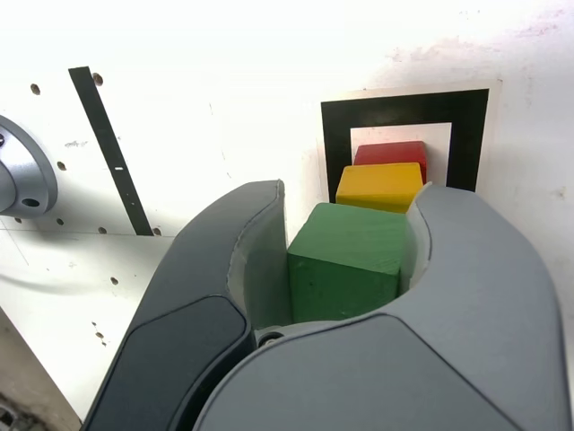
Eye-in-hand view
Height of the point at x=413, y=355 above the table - 190 mm
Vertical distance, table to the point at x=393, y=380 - 194 mm
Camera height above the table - 230 mm
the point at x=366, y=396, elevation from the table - 198 mm
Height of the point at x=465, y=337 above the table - 184 mm
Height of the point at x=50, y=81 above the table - 0 mm
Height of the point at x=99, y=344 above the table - 0 mm
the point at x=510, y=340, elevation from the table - 184 mm
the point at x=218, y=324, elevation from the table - 187 mm
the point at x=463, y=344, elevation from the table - 186 mm
